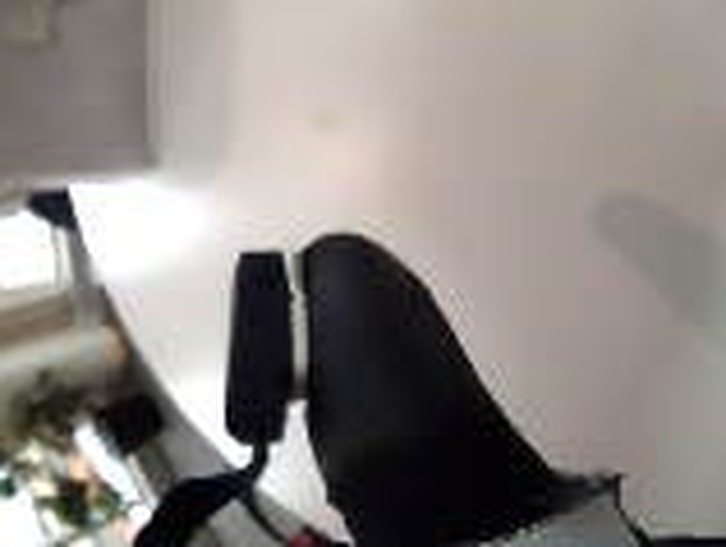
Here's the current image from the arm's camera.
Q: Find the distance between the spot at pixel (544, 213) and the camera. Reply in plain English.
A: The spot at pixel (544, 213) is at a depth of 11.1 cm.
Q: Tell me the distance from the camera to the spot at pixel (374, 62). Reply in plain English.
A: As far as I can tell, the spot at pixel (374, 62) is 11.8 cm from the camera.
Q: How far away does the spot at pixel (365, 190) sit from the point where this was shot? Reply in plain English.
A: The depth of the spot at pixel (365, 190) is 13.7 cm.
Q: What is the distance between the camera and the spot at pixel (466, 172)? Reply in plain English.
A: The spot at pixel (466, 172) is at a depth of 11.8 cm.
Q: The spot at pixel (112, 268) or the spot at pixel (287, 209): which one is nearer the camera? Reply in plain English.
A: Between the spot at pixel (112, 268) and the spot at pixel (287, 209), the lens is nearest to the spot at pixel (287, 209).
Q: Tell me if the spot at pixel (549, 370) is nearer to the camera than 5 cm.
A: No
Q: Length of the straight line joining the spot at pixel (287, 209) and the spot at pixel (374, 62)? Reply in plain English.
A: Taking depth into account, the spot at pixel (287, 209) and the spot at pixel (374, 62) are 7.5 cm apart.
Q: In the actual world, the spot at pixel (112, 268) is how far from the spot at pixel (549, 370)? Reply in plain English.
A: A string stretched from the spot at pixel (112, 268) to the spot at pixel (549, 370) would measure 33.3 cm.
